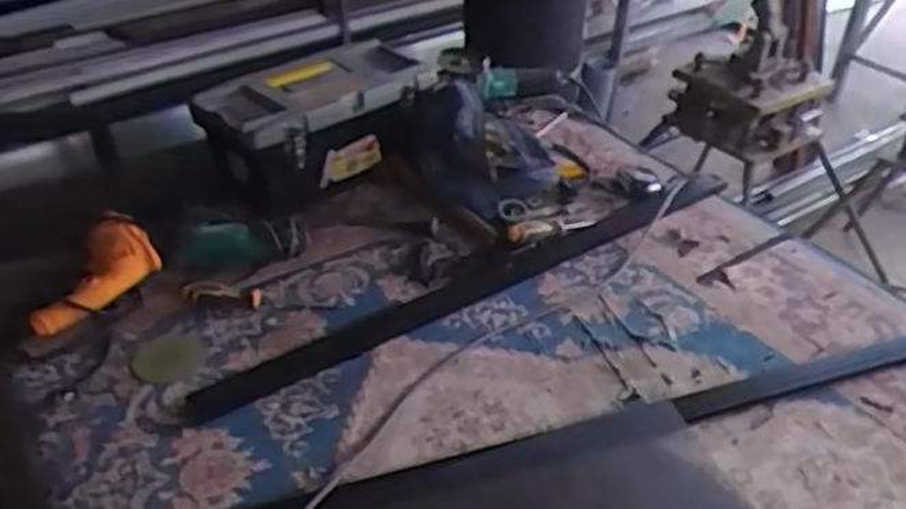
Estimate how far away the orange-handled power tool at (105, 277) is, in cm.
125.7
